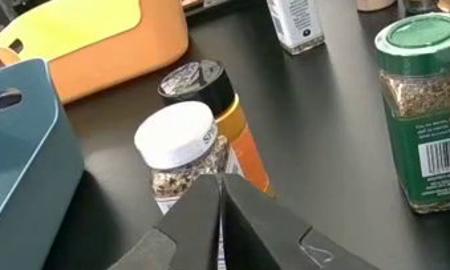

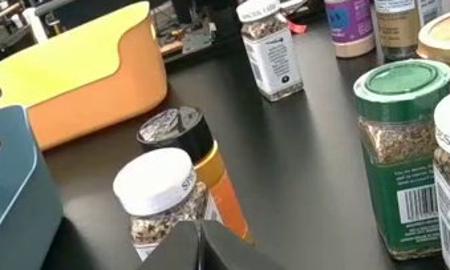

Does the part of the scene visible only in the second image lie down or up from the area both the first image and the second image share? up
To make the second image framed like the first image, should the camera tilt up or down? down
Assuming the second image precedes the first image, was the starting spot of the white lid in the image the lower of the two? yes
